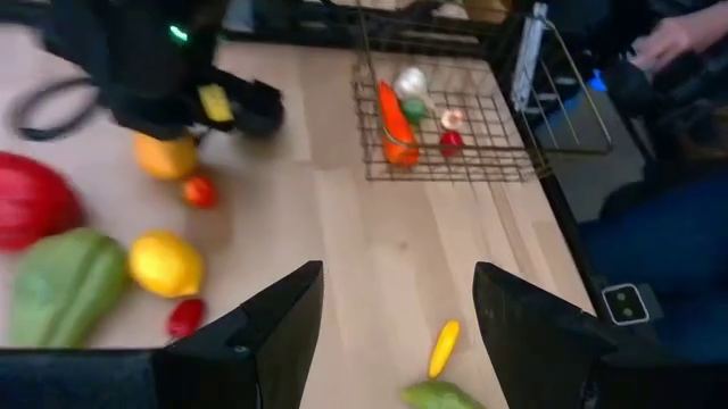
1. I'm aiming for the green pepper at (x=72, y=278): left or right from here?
left
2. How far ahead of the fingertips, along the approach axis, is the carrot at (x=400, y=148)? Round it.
around 35 cm
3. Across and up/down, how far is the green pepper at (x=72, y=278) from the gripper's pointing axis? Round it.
24 cm left and 9 cm down
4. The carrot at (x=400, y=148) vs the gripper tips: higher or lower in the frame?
higher
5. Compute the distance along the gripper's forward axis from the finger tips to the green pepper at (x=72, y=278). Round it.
around 15 cm
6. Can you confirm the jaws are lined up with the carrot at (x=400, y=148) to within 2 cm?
no
